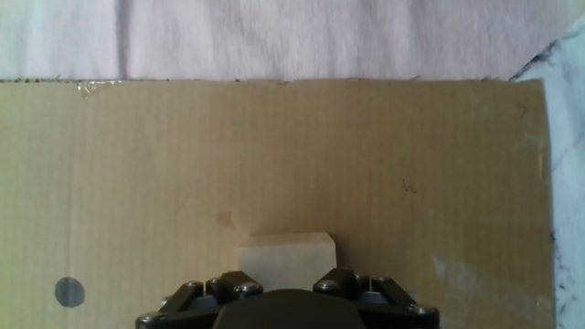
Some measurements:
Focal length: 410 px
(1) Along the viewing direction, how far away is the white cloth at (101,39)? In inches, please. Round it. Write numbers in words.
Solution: thirteen inches
